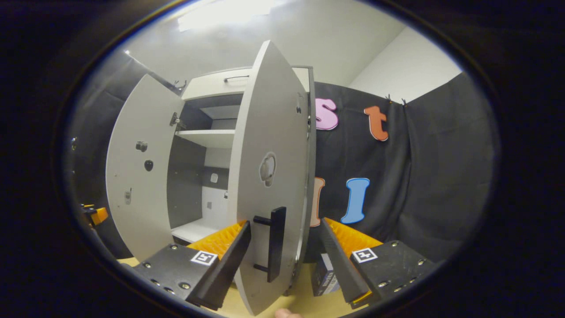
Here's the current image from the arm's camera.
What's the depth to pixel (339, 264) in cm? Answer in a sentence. That's 7.0 centimeters.
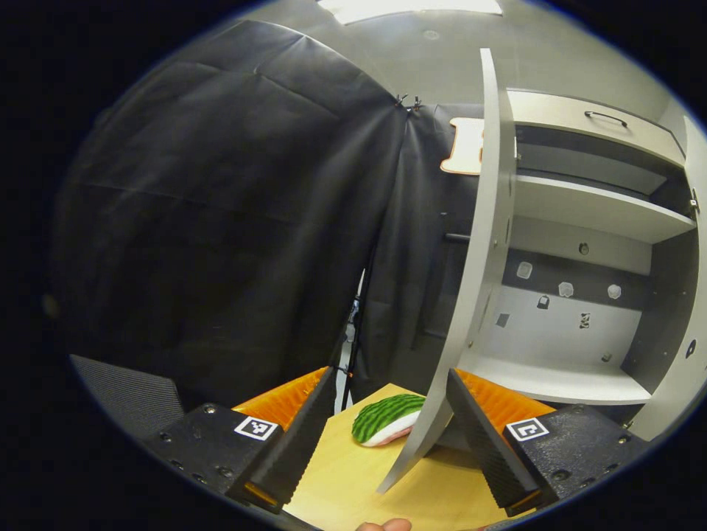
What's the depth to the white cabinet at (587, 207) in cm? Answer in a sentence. That's 29.9 centimeters.
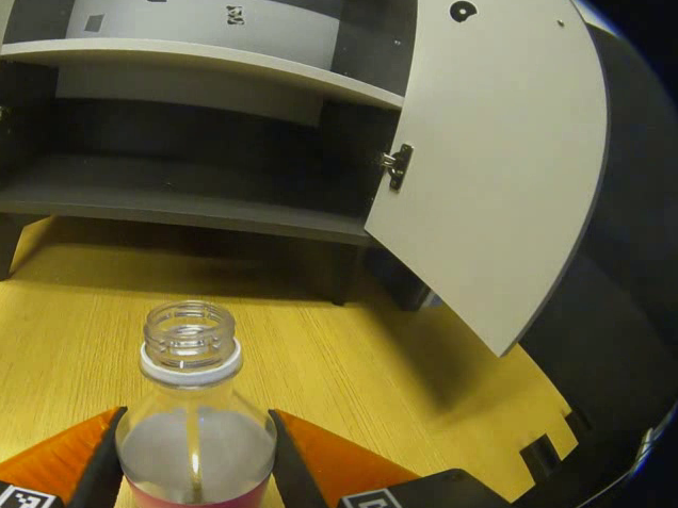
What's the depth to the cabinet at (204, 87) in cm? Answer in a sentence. That's 45.5 centimeters.
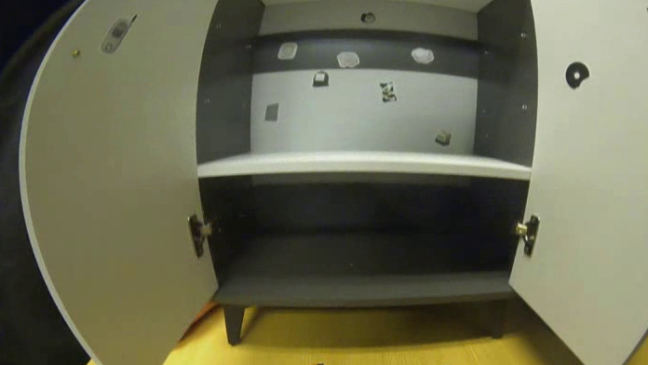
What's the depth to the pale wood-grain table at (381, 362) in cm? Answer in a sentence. That's 32.8 centimeters.
